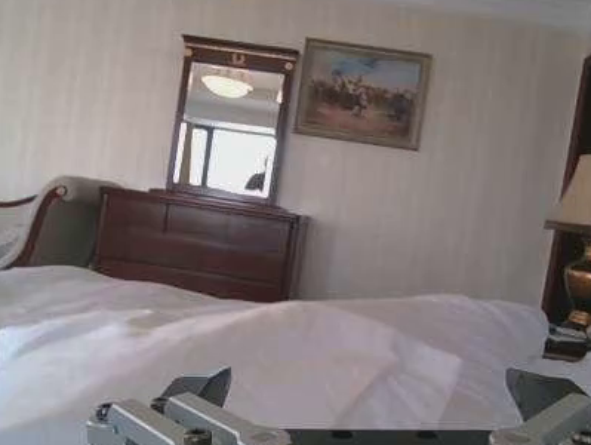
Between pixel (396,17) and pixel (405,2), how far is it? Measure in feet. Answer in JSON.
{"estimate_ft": 0.3}
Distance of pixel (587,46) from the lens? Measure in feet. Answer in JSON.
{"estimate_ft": 11.3}
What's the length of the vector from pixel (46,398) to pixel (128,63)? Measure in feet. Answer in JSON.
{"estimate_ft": 12.4}
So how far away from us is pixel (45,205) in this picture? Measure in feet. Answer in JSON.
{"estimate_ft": 10.3}
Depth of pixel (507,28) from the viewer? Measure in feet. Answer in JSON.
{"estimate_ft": 11.5}
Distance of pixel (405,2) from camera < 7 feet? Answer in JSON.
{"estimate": false}
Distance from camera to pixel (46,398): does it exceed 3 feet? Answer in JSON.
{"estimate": false}
